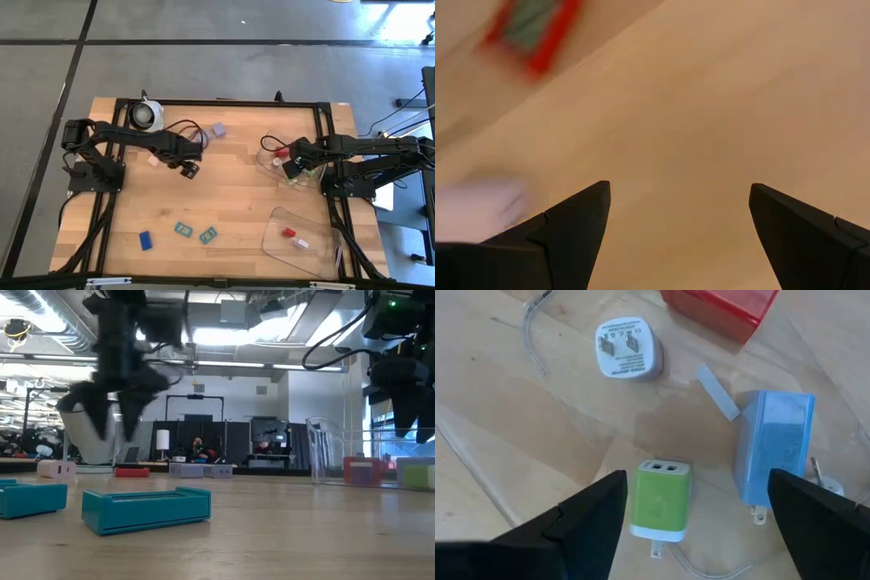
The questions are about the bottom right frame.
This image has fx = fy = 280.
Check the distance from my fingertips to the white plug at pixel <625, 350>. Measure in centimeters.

7.7 cm.

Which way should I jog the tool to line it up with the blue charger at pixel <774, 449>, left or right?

Right.

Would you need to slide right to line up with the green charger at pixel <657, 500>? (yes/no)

No.

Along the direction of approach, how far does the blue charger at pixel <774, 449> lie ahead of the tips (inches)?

1.0 in.

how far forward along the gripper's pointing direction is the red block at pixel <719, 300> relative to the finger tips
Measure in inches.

1.7 in.

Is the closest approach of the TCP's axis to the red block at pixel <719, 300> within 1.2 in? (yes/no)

No.

